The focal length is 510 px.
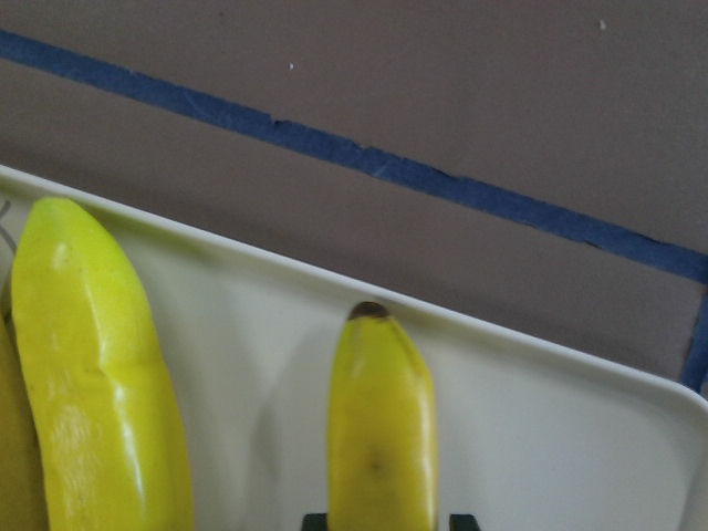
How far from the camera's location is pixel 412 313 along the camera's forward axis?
17.4cm

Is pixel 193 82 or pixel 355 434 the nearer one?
pixel 355 434

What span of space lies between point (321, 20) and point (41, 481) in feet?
0.593

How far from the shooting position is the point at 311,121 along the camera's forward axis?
0.181m

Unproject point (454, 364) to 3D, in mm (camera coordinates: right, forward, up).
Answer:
(34, 176, -33)

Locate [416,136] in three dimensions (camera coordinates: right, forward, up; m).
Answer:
(0.022, 0.180, 0.046)

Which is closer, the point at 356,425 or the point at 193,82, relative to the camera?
the point at 356,425

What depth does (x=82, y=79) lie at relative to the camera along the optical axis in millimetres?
184

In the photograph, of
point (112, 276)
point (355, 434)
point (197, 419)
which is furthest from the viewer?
point (197, 419)

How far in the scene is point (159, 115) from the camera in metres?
0.183

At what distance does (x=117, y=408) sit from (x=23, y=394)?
0.047 metres

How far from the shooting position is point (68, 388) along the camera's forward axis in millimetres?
145

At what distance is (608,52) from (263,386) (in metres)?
0.167

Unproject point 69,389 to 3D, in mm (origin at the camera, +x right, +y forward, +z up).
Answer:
(-81, 145, -34)

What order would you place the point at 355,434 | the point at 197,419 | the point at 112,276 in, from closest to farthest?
1. the point at 355,434
2. the point at 112,276
3. the point at 197,419

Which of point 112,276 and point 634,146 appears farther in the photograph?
point 634,146

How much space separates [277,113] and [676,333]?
158mm

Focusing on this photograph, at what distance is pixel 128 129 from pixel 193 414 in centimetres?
10.3

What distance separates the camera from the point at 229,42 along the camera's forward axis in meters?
0.183

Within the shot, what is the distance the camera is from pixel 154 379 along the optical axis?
15.9 centimetres

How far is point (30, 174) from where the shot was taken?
183mm

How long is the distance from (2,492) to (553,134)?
0.690 feet

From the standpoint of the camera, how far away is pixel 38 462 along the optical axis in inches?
6.50
